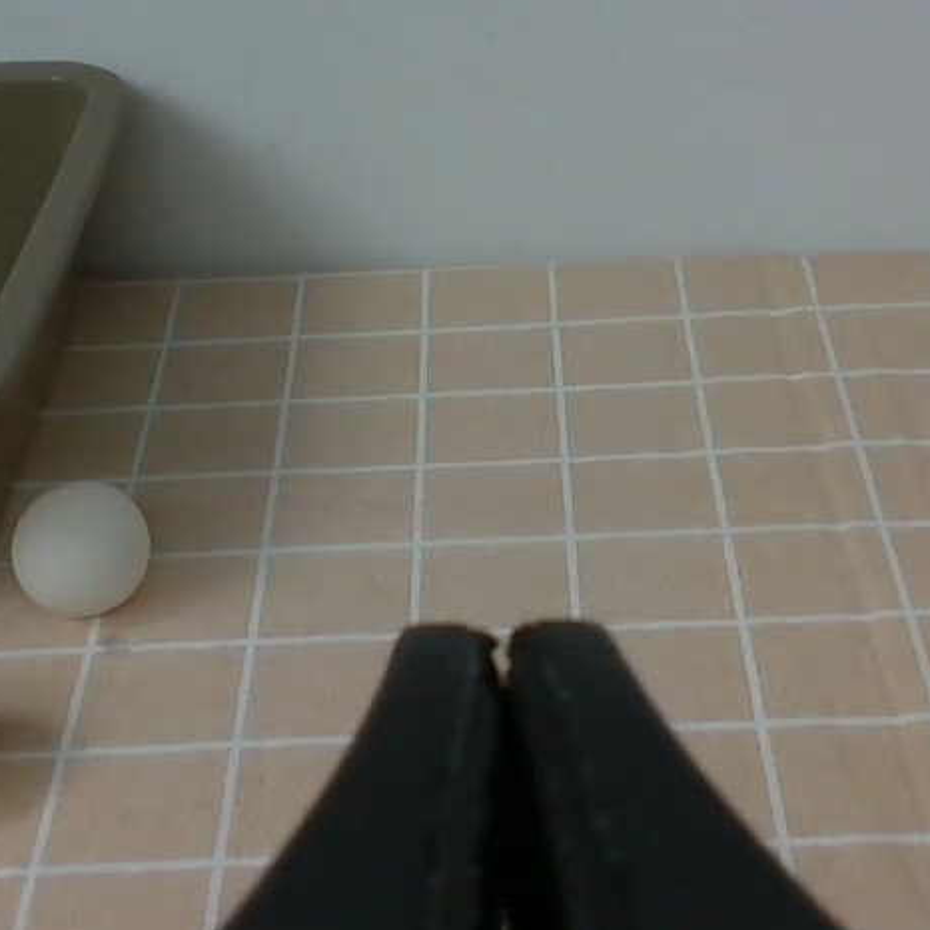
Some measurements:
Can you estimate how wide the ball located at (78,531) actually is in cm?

4.0

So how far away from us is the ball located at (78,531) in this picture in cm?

52.5

